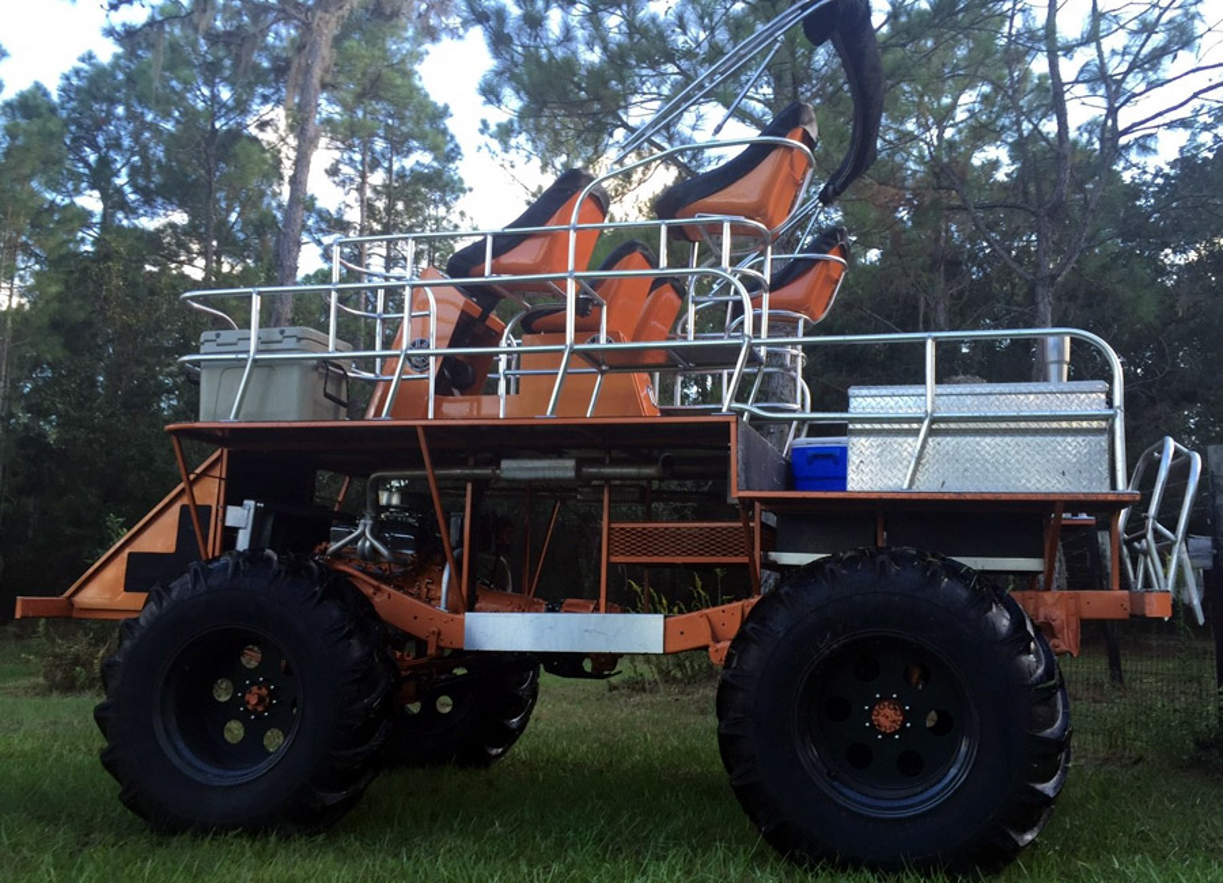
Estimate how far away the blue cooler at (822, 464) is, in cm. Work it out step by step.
Endpoints: (789, 464), (848, 464)
Actual size ~ 26.5 cm
Size in the image = 848 - 789 = 59 px
Focal length ~ 1120 px
Distance = focal length * actual size / size in the image = 1120 * 26.5 / 59 = 503.1 cm
